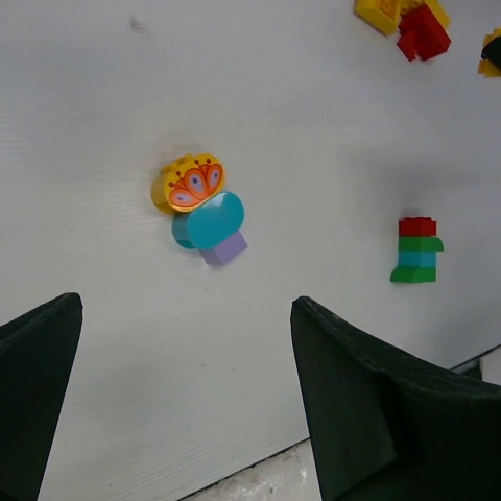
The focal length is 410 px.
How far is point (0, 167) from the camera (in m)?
0.31
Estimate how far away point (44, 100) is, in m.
0.32
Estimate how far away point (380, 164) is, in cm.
50.1
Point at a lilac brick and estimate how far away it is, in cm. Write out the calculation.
Position in the image: (231, 247)
Opposite edges: (205, 260), (245, 241)
Span in the image = sqrt((245 - 205)**2 + (260 - 241)**2) = 44 px
Actual span ~ 4.0 cm
Distance from the camera = focal length * actual span / span in the image = 410 * 4.0 / 44 = 37.3 cm
